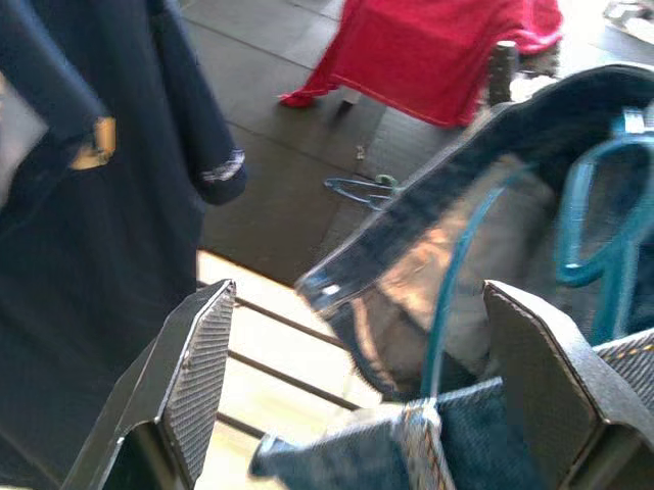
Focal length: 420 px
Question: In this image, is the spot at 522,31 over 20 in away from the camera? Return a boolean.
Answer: True

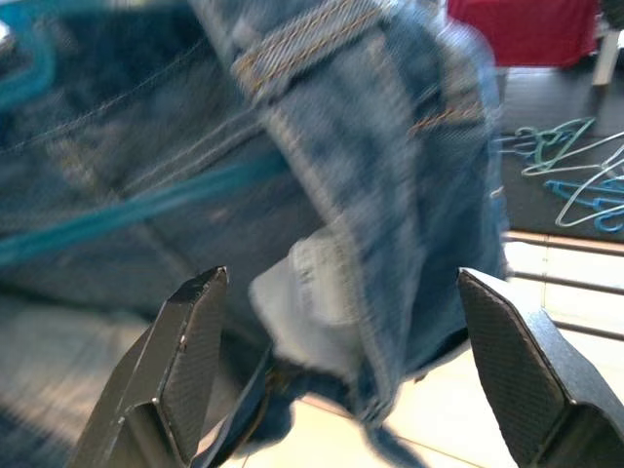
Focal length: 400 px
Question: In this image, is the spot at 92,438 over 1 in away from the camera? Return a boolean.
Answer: True

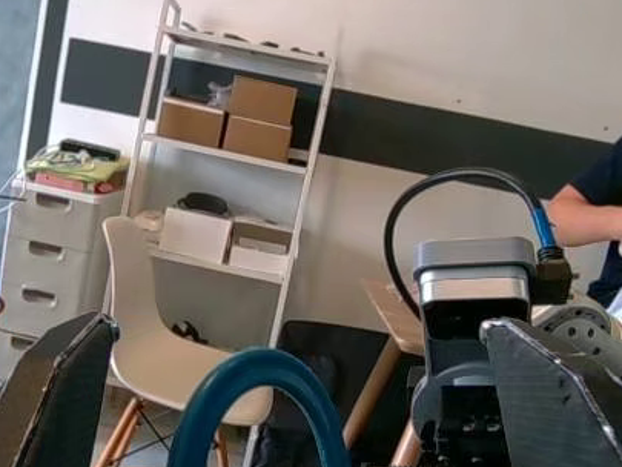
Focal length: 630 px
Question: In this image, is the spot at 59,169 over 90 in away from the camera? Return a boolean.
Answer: False

